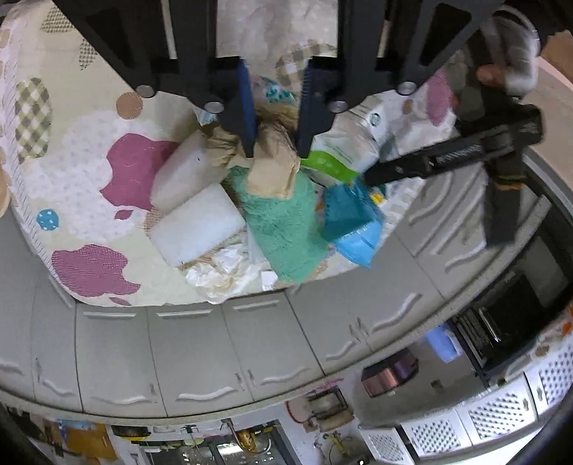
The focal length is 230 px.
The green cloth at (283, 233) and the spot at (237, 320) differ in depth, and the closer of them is the green cloth at (283, 233).
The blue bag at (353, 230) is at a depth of 19.0 centimetres.
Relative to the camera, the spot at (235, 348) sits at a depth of 115.0 centimetres.
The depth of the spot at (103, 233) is 18.1 centimetres.
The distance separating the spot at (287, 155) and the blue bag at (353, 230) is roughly 10.6 centimetres.
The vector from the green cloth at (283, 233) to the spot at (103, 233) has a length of 18.6 centimetres.
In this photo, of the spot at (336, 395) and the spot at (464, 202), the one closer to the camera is the spot at (464, 202).
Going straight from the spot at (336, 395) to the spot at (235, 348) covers 96.0 centimetres.
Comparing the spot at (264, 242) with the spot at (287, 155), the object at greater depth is the spot at (264, 242).
